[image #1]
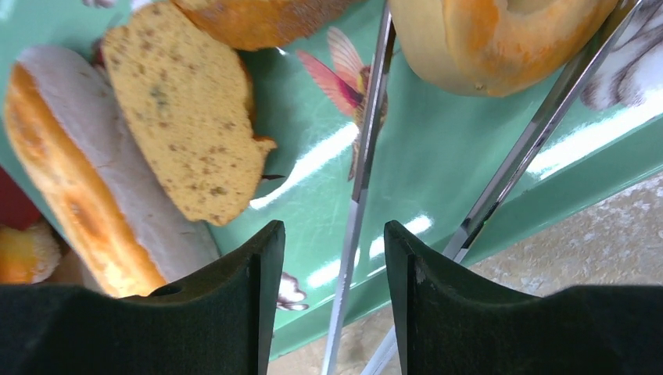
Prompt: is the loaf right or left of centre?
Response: Left.

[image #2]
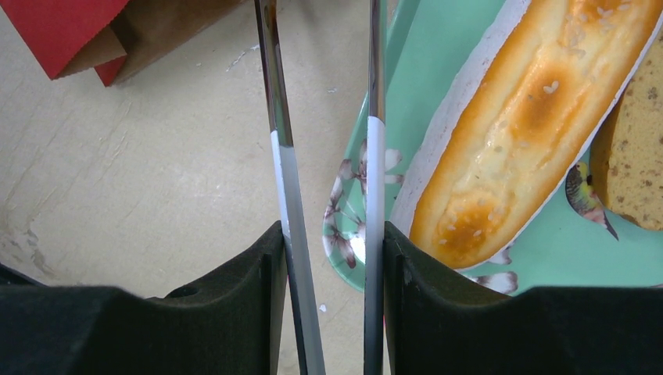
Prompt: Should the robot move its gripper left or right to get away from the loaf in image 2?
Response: Left.

